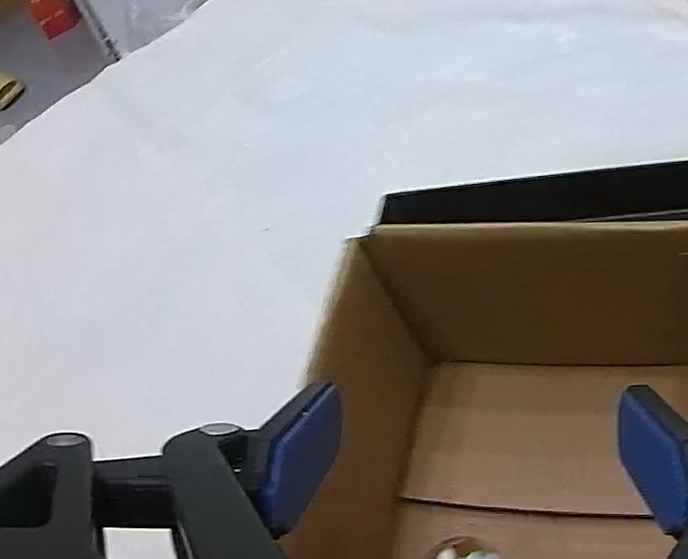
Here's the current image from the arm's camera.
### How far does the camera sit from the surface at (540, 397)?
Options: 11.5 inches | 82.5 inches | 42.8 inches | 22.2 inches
11.5 inches

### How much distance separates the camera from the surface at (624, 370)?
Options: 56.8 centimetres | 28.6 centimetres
28.6 centimetres

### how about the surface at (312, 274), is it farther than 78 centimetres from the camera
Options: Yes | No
No

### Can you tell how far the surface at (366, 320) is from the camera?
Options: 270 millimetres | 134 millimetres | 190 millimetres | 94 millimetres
270 millimetres

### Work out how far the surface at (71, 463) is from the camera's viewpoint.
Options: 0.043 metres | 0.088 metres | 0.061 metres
0.088 metres

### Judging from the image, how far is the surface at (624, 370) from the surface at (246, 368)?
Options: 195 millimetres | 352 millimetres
195 millimetres

